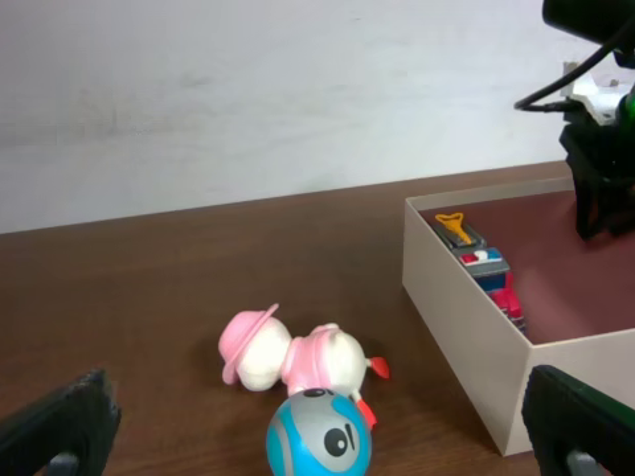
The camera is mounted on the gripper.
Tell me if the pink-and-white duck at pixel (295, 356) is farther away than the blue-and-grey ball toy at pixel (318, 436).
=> yep
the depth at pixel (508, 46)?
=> approx. 591 mm
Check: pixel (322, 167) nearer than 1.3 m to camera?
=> yep
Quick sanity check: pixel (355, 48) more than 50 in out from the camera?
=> nope
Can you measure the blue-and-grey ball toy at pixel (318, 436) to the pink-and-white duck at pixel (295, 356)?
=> approx. 83 mm
